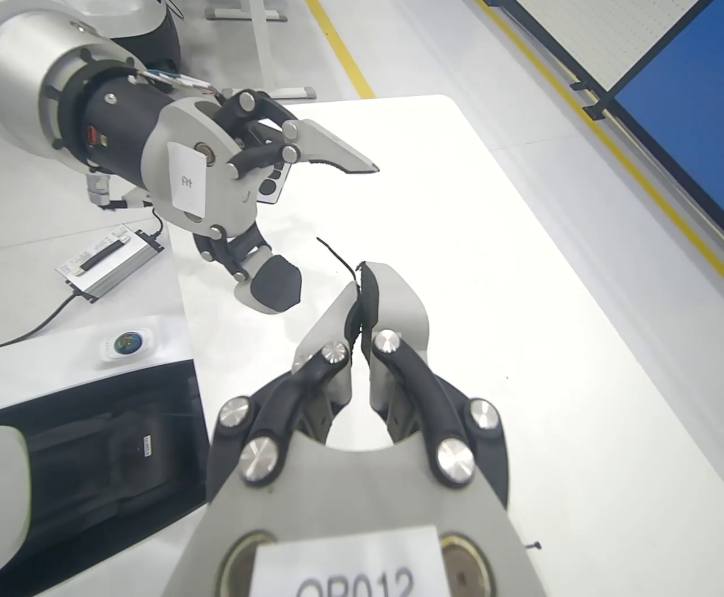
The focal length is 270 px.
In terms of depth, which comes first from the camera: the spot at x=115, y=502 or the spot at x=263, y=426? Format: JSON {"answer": "spot at x=263, y=426"}
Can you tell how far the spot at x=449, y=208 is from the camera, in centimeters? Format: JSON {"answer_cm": 44.1}
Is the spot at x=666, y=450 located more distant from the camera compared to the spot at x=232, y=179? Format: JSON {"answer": true}
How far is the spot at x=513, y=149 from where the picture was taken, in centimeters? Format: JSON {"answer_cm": 152.2}
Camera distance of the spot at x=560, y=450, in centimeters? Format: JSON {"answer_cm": 32.2}
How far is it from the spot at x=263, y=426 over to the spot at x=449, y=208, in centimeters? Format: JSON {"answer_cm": 44.7}
